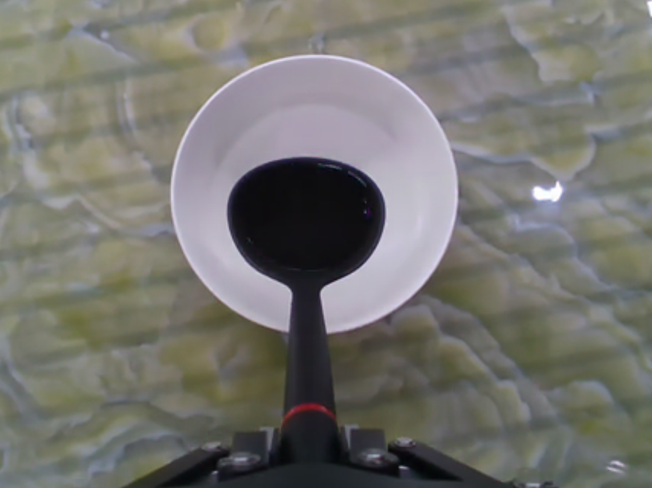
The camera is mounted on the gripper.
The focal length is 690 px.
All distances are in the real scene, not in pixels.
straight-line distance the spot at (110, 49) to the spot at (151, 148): 8 cm.
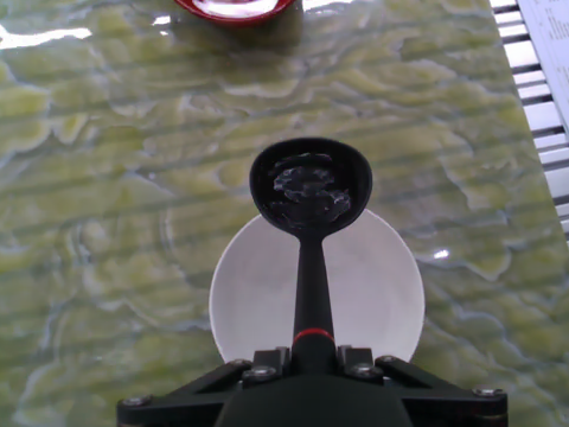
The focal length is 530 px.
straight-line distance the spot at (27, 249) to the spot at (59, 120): 14 cm.
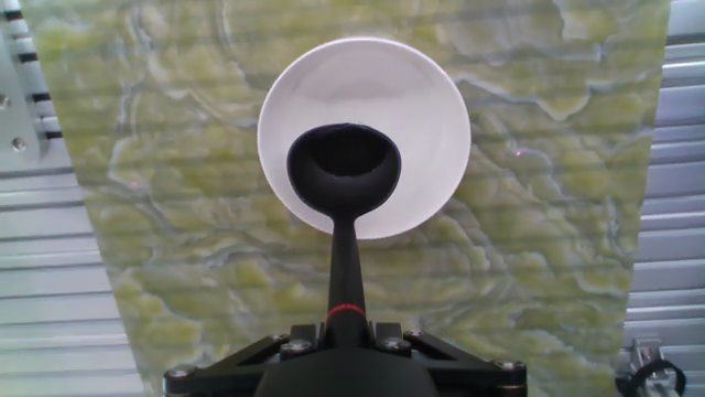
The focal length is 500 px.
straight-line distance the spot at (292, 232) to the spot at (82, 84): 26 cm.
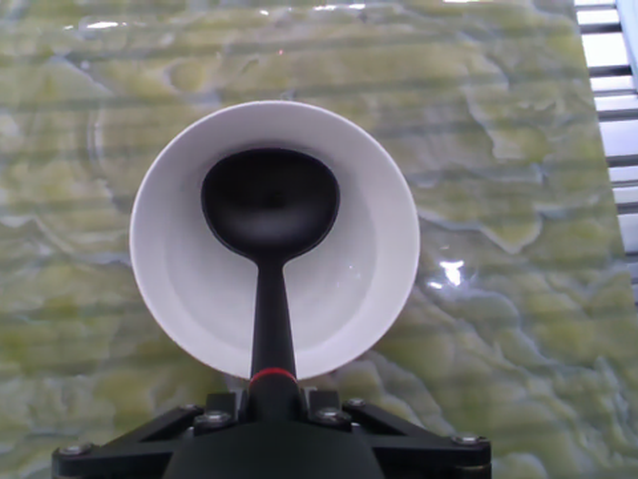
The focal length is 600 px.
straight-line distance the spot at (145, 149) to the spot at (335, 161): 15 cm.
